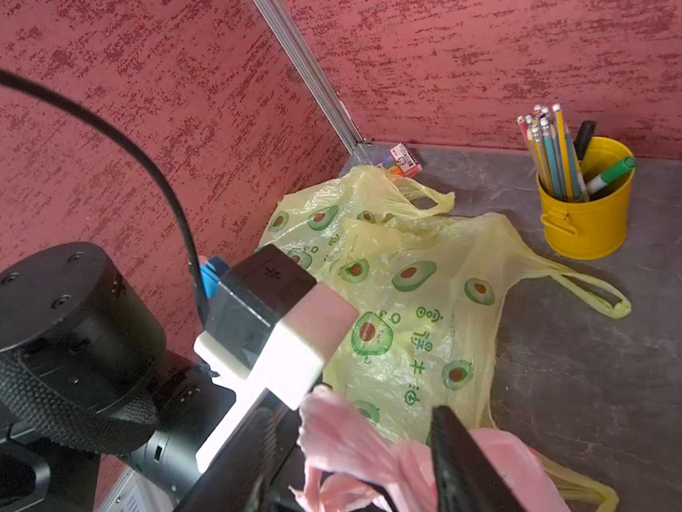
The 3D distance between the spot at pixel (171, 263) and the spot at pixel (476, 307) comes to 54 centimeters.
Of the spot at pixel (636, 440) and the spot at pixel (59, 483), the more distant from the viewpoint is the spot at pixel (636, 440).
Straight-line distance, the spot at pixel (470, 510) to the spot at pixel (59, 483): 20 centimeters.
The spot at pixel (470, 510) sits 8 centimeters from the camera.
